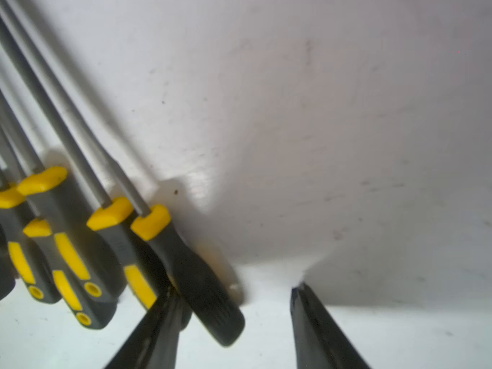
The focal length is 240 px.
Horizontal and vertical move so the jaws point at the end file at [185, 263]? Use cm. Slide 1.9 cm left and 1.3 cm up.
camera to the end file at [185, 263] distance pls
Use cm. It's 9.3 cm away.
